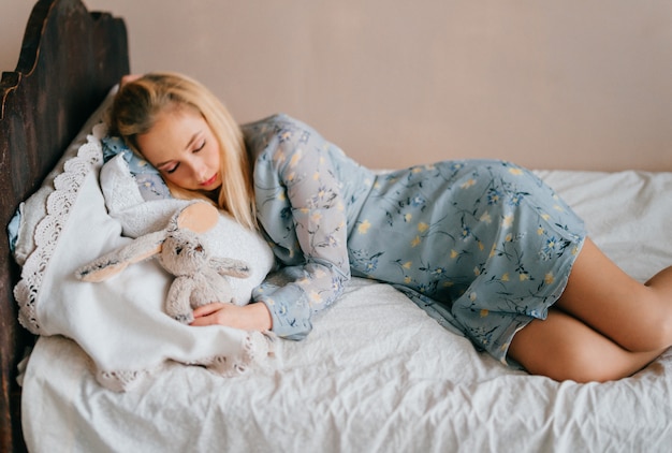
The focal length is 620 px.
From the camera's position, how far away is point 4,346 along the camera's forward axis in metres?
1.01

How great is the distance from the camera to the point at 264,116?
2.04m

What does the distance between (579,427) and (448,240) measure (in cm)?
48

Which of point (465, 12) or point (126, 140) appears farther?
point (465, 12)

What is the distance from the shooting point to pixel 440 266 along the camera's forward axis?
137cm

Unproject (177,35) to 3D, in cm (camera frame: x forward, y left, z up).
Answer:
(196, 50, 60)

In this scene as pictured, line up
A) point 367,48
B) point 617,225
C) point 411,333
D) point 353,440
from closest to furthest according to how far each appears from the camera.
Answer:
point 353,440 < point 411,333 < point 617,225 < point 367,48

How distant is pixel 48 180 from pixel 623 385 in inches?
43.6

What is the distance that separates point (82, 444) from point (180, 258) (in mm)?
352

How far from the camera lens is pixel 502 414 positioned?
1040mm

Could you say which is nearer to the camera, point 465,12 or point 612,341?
point 612,341

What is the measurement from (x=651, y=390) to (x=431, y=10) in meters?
1.27

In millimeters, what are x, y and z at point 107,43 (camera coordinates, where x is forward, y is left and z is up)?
(1735, 634, 508)

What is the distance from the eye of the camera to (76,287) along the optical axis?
3.45 ft

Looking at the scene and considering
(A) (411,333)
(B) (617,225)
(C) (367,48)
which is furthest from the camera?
(C) (367,48)

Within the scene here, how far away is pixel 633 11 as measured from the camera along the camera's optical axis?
1821 millimetres

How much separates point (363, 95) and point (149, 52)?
0.69 meters

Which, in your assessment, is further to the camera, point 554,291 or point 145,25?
point 145,25

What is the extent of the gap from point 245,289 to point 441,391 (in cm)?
43

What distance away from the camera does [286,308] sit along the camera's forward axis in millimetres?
1197

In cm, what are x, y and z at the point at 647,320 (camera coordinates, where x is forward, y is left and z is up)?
(117, -58, -18)

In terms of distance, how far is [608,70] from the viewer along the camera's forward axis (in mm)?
1896

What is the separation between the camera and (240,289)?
4.03 ft
